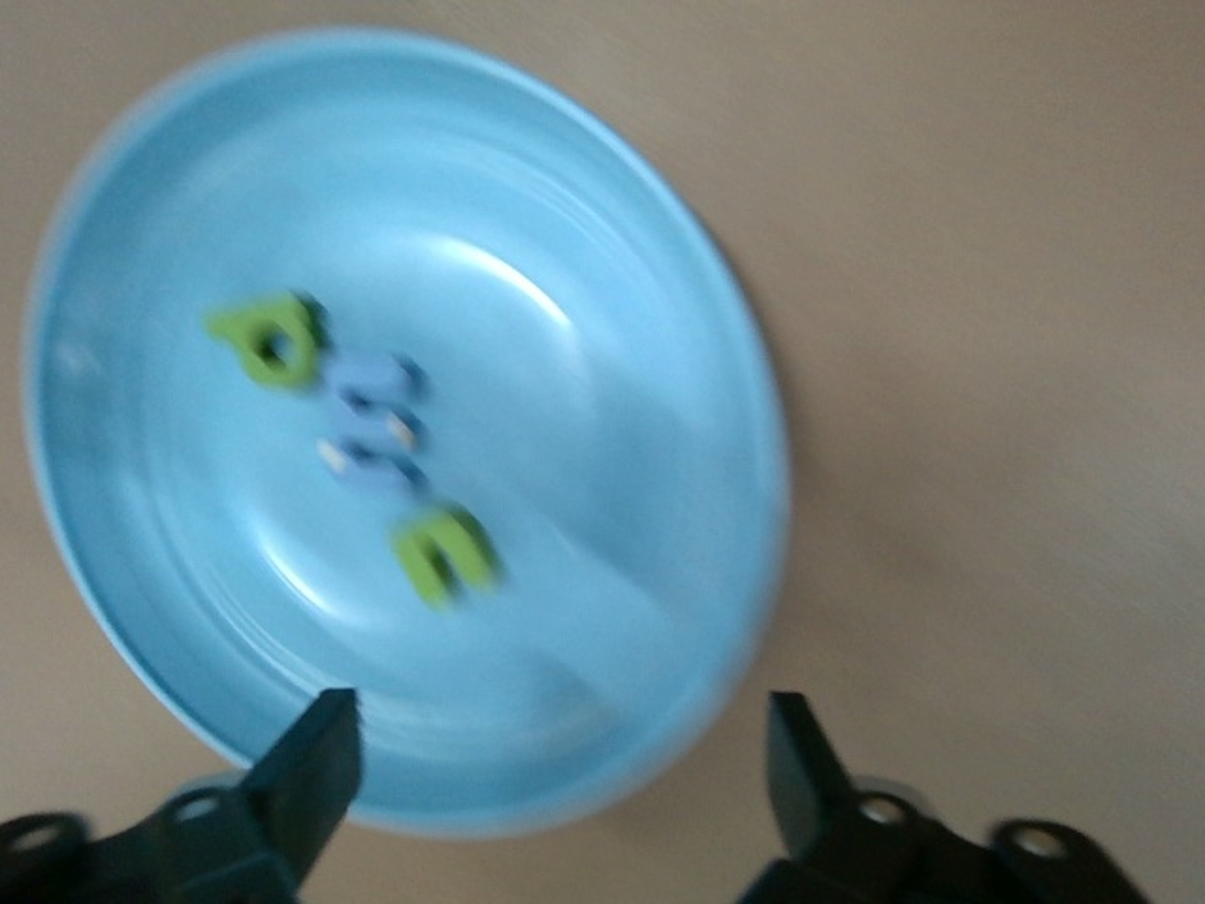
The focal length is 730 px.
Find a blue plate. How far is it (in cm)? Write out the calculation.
Position in the image: (475, 230)
Opposite edges: (42, 260), (770, 597)
Size in the image = sqrt((770 - 42)^2 + (597 - 260)^2) = 802 px
Physical size: about 20.0 cm
Depth = focal length * physical size / size in the image = 730 * 20.0 / 802 = 18.2 cm
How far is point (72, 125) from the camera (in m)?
0.196
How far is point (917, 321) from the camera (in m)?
0.166
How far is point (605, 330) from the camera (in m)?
0.172
